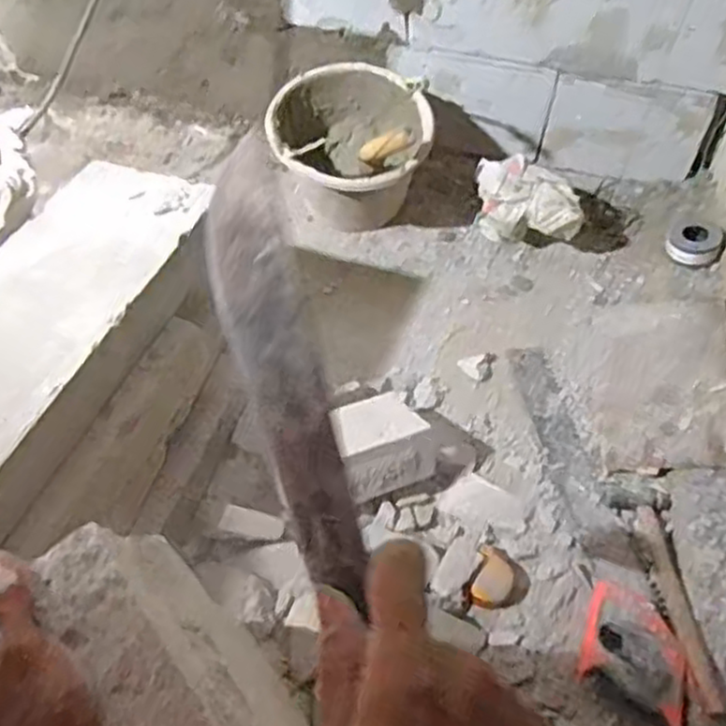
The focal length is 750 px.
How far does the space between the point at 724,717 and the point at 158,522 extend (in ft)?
2.161

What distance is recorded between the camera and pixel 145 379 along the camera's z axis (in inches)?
32.88

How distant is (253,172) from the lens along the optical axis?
55.98 inches

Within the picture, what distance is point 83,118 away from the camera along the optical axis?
1.474 m

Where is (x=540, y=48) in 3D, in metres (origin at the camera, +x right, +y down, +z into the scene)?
(0.304, -0.541, 1.259)

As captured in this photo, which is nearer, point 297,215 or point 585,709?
point 585,709

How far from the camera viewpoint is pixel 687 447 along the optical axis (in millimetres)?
1033

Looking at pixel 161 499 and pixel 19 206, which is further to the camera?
pixel 19 206

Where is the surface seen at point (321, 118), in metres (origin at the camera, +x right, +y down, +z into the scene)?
(-0.073, -0.432, 1.299)

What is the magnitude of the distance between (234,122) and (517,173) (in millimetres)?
581

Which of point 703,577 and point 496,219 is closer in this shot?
point 703,577

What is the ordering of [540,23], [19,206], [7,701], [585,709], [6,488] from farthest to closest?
[540,23], [19,206], [585,709], [6,488], [7,701]

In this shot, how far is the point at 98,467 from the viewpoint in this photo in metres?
0.767

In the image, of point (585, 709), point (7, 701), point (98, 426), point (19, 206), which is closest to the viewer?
point (7, 701)

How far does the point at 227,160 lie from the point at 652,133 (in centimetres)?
79.9

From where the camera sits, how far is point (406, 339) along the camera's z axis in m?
1.198

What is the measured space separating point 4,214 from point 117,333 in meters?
0.392

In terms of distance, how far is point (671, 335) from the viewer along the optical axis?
46.20 inches

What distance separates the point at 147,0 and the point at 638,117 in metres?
0.915

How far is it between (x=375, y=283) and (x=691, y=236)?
0.545m

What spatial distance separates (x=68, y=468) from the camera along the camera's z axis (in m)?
0.758

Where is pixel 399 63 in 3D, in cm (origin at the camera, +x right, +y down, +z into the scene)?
(6.6, -54.0, 132.0)

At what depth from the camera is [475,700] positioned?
0.848ft
